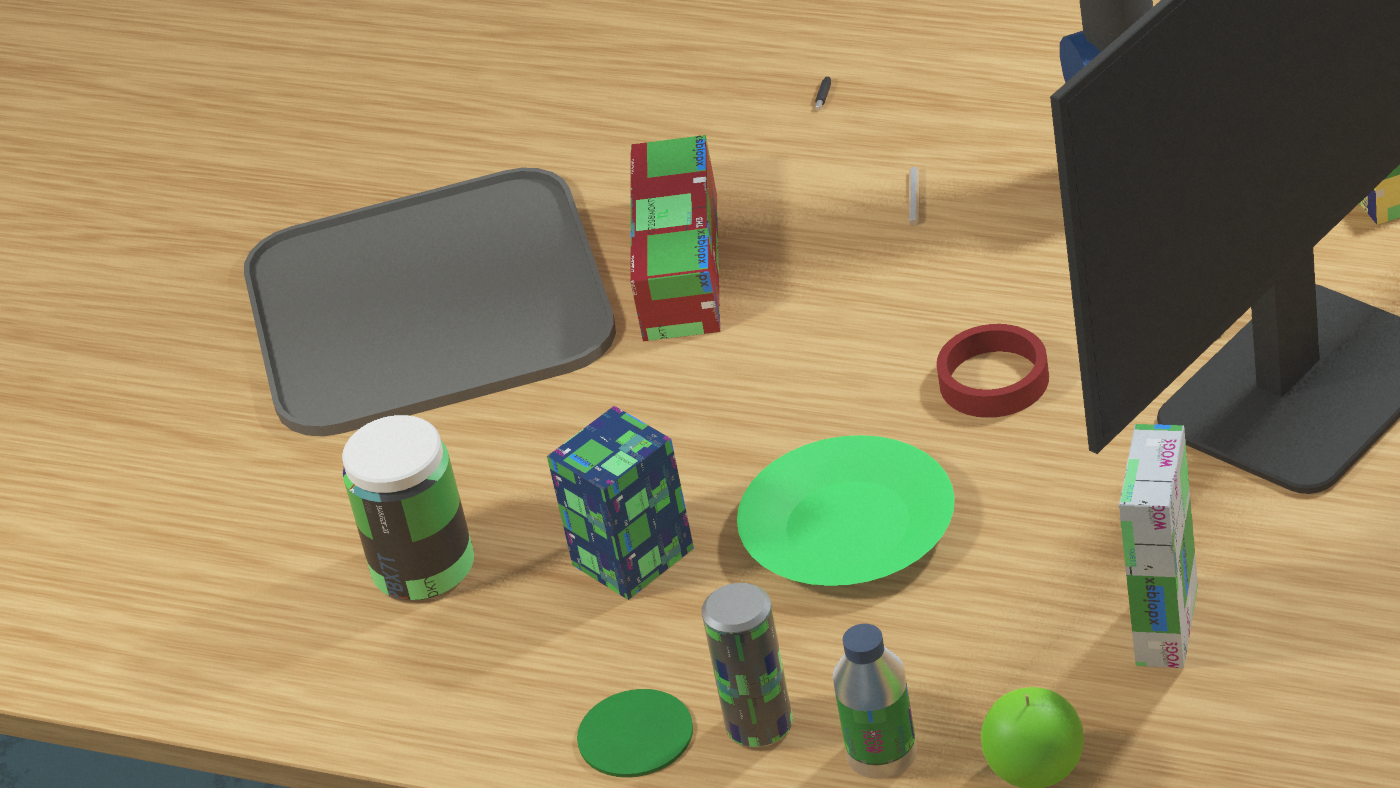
[request] Depth-wise, which is further back, the plug or the can?
[reply] The plug
[request] Length of the straight line joining the coaster seen at <635, 733> and the jar seen at <407, 507>?
[reply] 0.27m
[request] What's the span of the jar along its longest direction?
[reply] 0.15m
[request] Can you estimate how wide the jar actually is?
[reply] 0.09m
[request] To grasp the can, what opening width is needed?
[reply] 0.05m
